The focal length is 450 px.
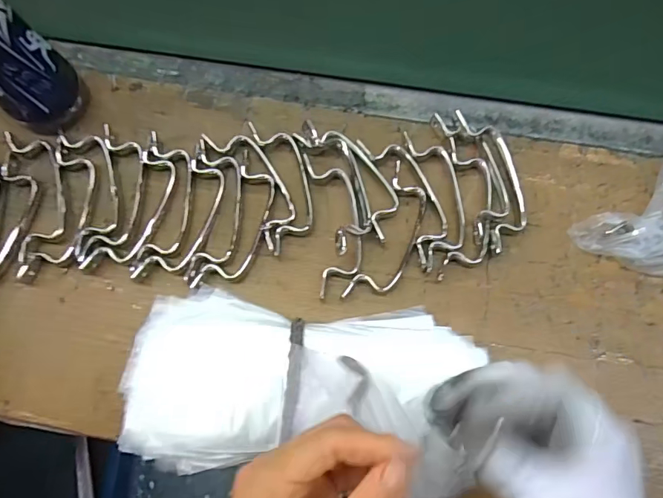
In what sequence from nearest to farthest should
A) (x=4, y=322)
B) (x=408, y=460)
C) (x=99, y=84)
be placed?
(x=408, y=460) → (x=4, y=322) → (x=99, y=84)

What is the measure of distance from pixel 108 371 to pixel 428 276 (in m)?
0.269

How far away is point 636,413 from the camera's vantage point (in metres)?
0.325

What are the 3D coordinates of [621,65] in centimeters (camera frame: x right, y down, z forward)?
(49.5, -31.3, 73.8)

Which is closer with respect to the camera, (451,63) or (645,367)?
(645,367)

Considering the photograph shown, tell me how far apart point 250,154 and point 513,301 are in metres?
0.263

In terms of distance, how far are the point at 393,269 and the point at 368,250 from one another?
0.030m

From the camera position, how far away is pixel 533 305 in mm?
360

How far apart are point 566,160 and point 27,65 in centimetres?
46.4

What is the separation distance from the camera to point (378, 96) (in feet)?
1.422

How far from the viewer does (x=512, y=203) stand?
38.1 centimetres

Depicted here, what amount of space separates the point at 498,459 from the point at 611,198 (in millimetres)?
279

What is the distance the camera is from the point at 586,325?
13.74 inches

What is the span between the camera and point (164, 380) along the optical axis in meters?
0.341

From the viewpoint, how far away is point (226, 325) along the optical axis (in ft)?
1.168

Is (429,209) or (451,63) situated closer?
(429,209)

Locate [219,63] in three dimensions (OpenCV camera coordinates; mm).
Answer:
(-110, -183, 457)

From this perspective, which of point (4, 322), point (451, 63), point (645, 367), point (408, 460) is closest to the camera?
point (408, 460)

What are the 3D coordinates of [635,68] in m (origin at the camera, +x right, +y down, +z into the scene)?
(0.507, -0.300, 0.720)

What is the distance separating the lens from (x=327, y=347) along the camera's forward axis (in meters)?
0.343

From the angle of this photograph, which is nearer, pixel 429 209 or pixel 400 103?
pixel 429 209

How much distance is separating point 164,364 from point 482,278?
0.845 feet

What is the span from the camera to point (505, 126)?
0.412 metres
